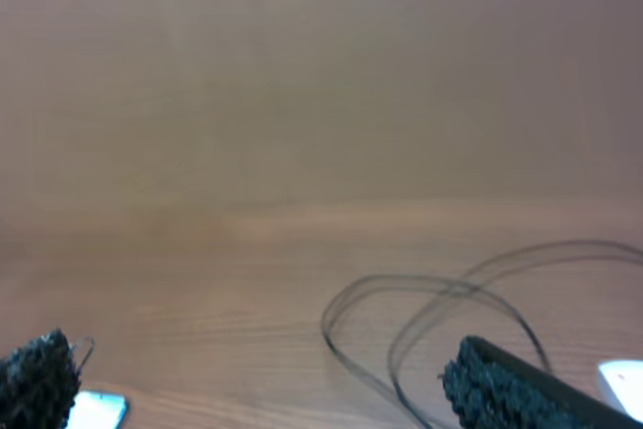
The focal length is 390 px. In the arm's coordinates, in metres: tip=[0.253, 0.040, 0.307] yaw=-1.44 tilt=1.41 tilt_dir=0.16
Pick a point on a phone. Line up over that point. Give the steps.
Phone: pixel (108, 405)
Going straight down, the gripper lands: below the picture
Error right in the picture: about -0.253 m
Error up in the picture: about 0.188 m
Picture right, in the arm's axes = (cos(yaw), sin(yaw)) = (cos(-1.44), sin(-1.44)) = (0.130, -0.991)
Picture up, in the arm's axes = (-sin(yaw), cos(yaw)) = (0.991, 0.130)
Move = error right * picture right + error up * picture up = -0.253 * (0.130, -0.991) + 0.188 * (0.991, 0.130) = (0.153, 0.275) m
Goal = tip + move = (0.253, 0.040) + (0.153, 0.275) = (0.406, 0.315) m
Length of the move = sqrt(0.153^2 + 0.275^2) = 0.315 m
Lined up already (within 0.02 m)? 0.315 >= 0.02, so no
